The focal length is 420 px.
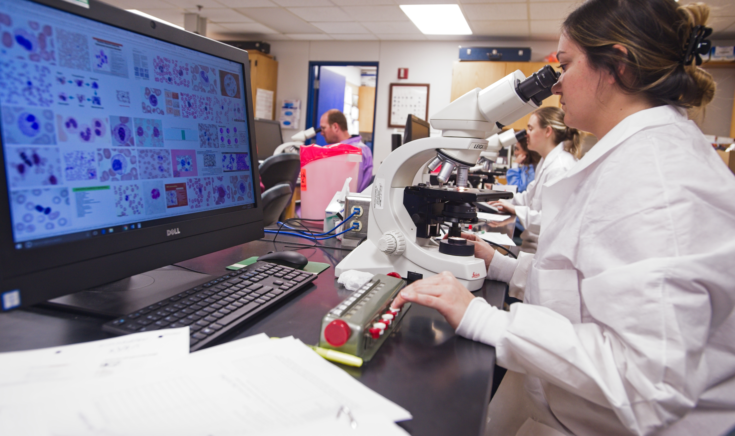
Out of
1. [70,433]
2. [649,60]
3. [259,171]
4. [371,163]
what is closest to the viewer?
[70,433]

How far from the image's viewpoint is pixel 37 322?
596 mm

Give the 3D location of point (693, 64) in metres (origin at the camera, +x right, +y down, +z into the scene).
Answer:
(0.59, -0.28, 0.77)

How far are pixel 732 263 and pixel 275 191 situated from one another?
1805mm

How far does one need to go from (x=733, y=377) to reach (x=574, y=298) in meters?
0.25

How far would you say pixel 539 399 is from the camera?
82cm

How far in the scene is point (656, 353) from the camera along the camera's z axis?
0.54 metres

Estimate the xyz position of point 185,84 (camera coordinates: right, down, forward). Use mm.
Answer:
(-318, -233, 737)

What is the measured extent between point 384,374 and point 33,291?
435 mm

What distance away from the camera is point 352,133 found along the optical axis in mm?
7465

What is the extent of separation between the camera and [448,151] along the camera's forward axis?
3.12 ft

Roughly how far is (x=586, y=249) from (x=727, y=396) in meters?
0.30

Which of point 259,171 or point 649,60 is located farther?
point 259,171

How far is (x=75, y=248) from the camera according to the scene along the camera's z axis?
0.55 meters

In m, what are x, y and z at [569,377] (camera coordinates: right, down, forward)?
(0.29, 0.23, 0.60)

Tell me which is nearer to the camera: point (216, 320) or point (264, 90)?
point (216, 320)

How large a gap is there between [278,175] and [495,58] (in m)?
3.34

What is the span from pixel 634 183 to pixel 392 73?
5216 millimetres

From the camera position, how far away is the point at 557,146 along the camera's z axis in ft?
9.34

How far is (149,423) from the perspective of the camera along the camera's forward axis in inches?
15.3

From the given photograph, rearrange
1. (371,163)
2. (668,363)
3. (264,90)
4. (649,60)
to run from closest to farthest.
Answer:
(668,363), (649,60), (371,163), (264,90)

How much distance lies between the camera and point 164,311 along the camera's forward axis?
0.60 metres

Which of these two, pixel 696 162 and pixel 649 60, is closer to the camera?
pixel 696 162
